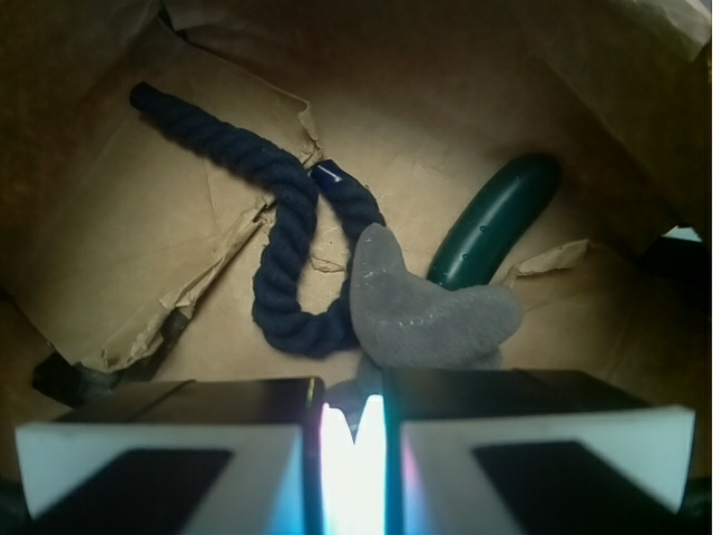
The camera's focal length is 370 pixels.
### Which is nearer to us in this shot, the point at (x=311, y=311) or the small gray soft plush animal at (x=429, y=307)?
the small gray soft plush animal at (x=429, y=307)

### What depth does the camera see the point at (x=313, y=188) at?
14.4 cm

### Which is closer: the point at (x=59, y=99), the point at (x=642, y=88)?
the point at (x=642, y=88)

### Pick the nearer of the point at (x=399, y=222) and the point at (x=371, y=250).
the point at (x=371, y=250)

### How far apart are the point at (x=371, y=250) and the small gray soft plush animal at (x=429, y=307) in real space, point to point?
3.1 cm

